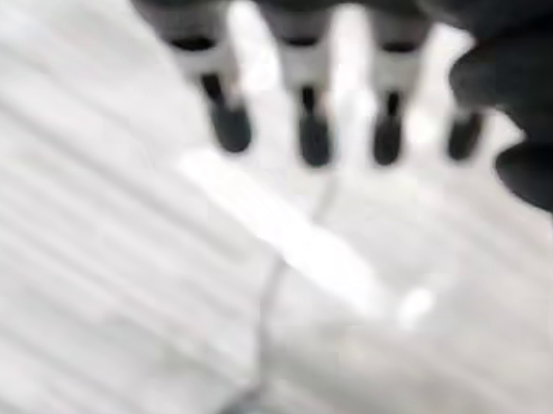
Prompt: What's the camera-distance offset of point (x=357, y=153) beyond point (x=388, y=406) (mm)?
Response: Approx. 146 millimeters.

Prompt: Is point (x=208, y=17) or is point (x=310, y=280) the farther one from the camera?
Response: Point (x=310, y=280).

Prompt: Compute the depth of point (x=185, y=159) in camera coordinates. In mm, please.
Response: Approx. 653 millimeters.

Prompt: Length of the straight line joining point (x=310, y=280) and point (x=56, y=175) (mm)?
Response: Approx. 322 millimeters.

